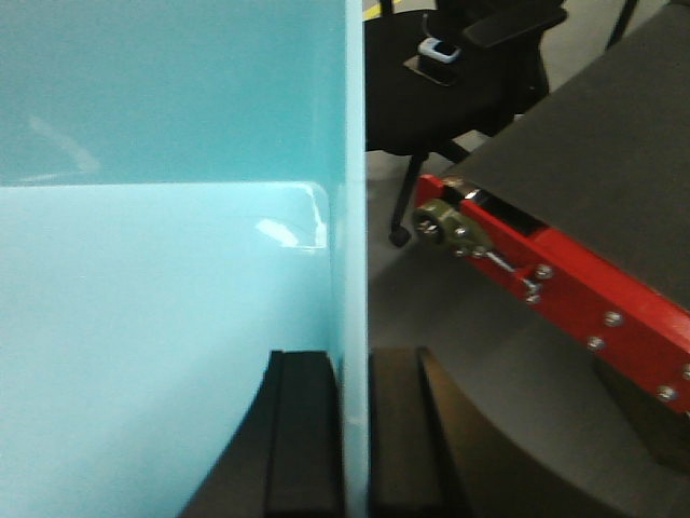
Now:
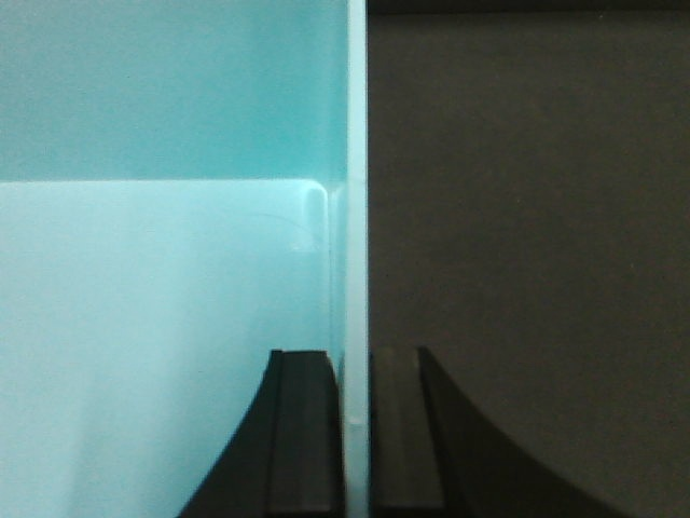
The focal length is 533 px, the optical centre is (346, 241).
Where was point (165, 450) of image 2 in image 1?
[139, 452]
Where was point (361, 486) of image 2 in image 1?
moved
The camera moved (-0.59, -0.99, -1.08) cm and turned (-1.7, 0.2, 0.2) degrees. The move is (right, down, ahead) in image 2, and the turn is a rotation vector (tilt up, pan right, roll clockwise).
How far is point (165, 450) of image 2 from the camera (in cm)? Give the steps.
Same point in image 1: (139, 452)
Lens distortion: small
Without the rotation = (139, 452) rotated by (1.7, -0.2, -0.2) degrees = (140, 435)
Parallax in x = 140 − 165 = -25 px
Pixels from centre = 140 − 346 = -206 px
Depth = (focal length × move right − pixels from centre × move ahead) ÷ parallax = (533 × (-0.59) − (-206) × (-1.08)) ÷ (-25) = (-314.47 − 222.48) ÷ (-25) = -536.95 ÷ (-25) = 21.5 cm
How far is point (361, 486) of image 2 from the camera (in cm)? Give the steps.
Same point in image 1: it moved, so can't triangulate
Estimated depth ≈ 8.9 cm
